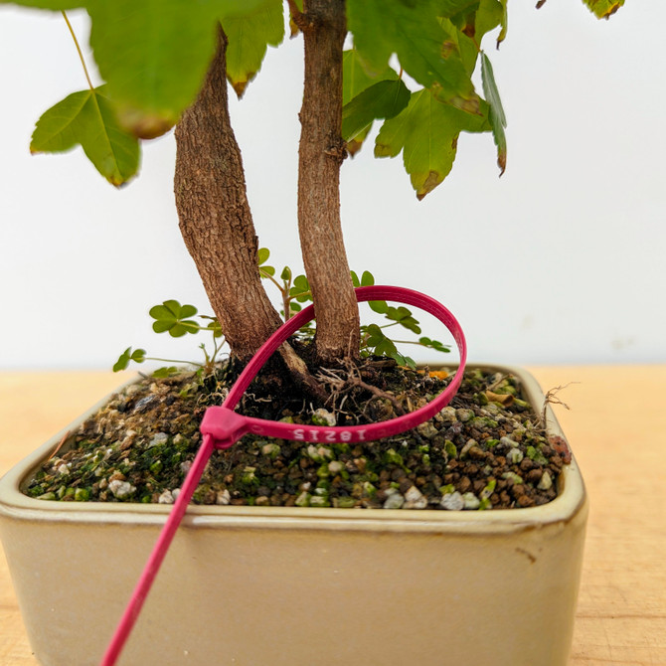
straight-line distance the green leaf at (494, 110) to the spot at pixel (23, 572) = 19.1 cm
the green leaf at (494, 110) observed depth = 28.6 cm
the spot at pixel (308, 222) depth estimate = 30.8 cm
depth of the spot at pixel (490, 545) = 26.7 cm
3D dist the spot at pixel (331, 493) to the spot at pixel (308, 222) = 8.3 cm
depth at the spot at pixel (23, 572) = 29.3 cm
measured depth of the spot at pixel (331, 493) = 28.8 cm
